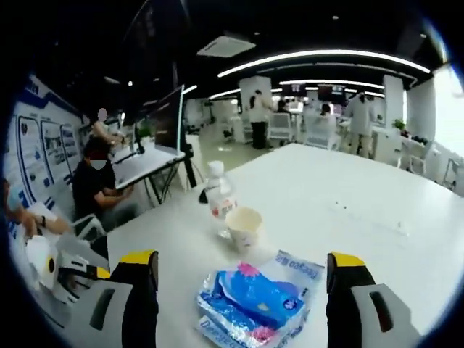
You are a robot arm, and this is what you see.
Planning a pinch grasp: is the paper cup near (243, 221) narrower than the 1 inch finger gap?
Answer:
No
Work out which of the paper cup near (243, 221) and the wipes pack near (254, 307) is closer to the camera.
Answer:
The wipes pack
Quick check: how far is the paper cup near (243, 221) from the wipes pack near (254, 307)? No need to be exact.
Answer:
7 inches
